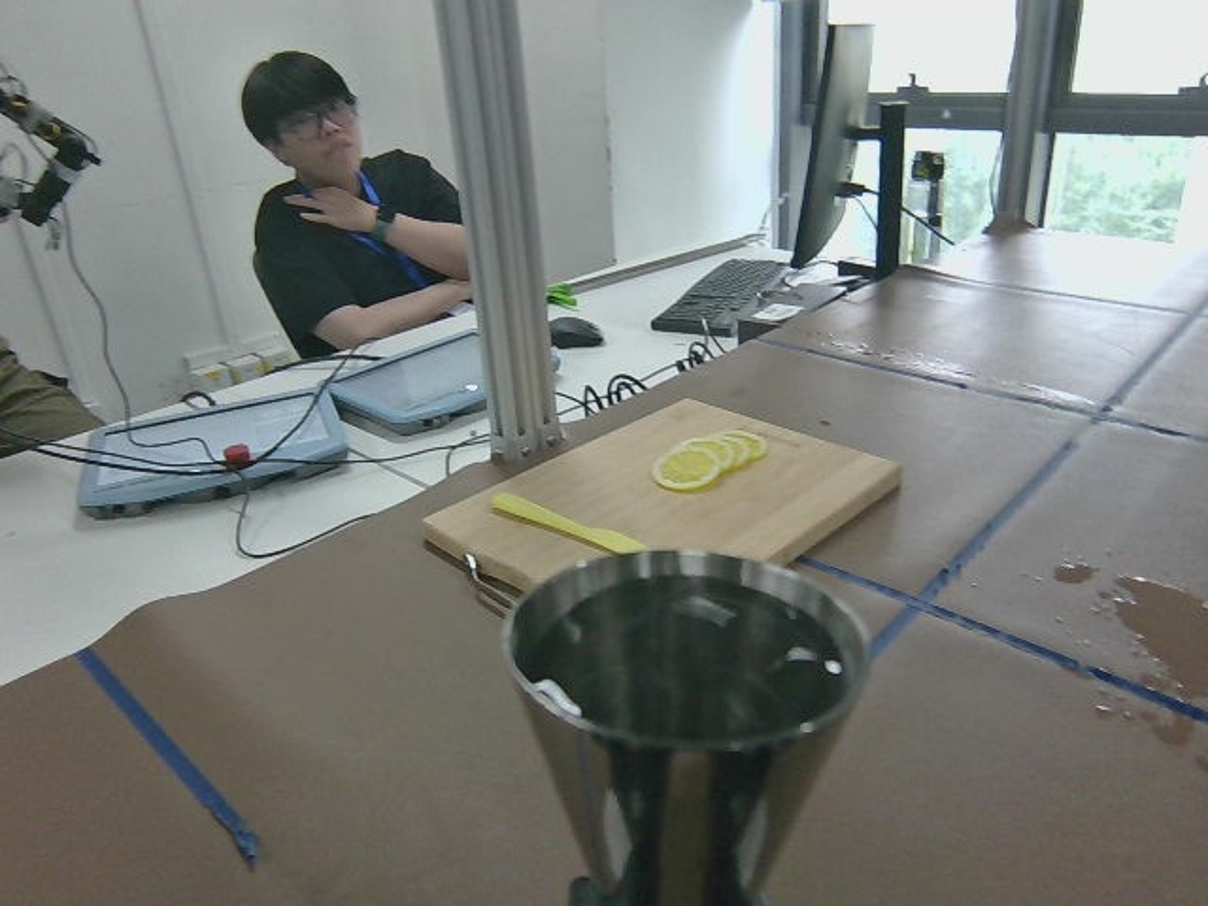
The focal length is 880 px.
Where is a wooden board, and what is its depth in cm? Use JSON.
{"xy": [774, 508], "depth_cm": 68.1}
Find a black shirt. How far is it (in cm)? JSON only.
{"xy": [316, 272], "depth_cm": 168.9}
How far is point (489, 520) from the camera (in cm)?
68.2
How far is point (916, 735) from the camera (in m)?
0.484
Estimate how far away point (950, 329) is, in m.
1.099
